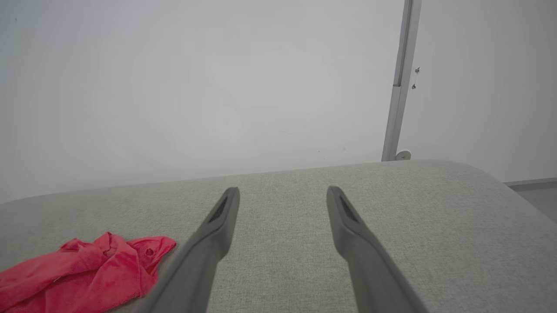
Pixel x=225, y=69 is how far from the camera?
approx. 0.466 meters
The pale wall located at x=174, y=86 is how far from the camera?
approx. 0.481 meters
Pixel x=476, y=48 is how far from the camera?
approx. 0.506 meters
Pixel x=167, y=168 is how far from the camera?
approx. 0.585 meters
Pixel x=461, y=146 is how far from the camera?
approx. 0.636 meters
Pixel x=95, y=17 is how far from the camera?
approx. 0.411 meters
